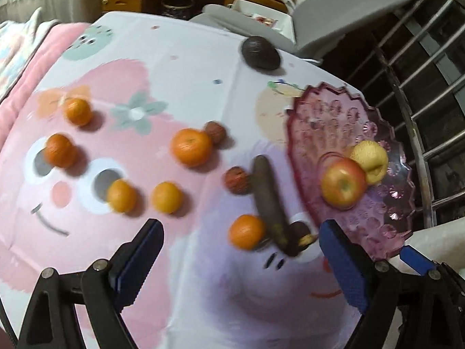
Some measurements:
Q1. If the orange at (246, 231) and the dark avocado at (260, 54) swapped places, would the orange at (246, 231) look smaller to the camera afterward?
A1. yes

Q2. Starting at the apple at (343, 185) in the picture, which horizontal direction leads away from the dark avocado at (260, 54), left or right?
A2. right

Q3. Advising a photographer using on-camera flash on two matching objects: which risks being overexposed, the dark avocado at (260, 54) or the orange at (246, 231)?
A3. the orange

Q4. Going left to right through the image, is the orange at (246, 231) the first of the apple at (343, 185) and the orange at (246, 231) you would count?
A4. yes

